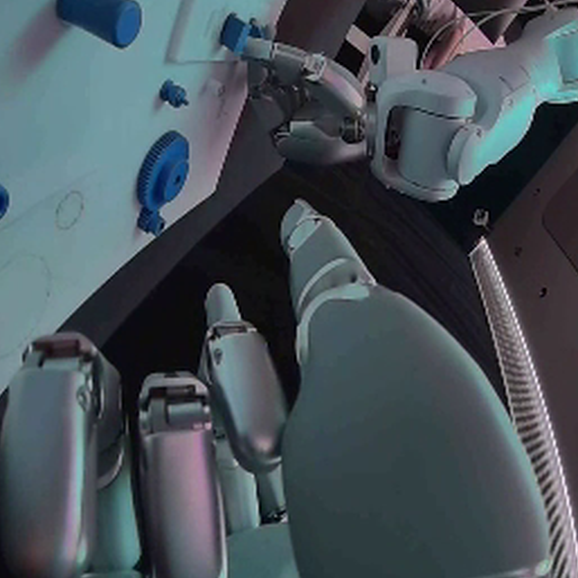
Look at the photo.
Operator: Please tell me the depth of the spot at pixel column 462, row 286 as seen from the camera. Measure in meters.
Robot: Roughly 2.13 meters from the viewpoint.
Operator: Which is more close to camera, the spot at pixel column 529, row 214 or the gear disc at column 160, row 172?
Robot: The gear disc at column 160, row 172 is in front.
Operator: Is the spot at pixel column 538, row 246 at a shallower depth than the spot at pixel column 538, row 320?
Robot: No.
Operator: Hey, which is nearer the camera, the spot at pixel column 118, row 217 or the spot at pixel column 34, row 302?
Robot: It looks like the spot at pixel column 34, row 302 is nearer.
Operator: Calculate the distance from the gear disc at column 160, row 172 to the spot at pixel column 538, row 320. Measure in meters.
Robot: Estimated: 2.16 meters.
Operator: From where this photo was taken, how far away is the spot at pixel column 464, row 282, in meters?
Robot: It's 2.20 meters away.
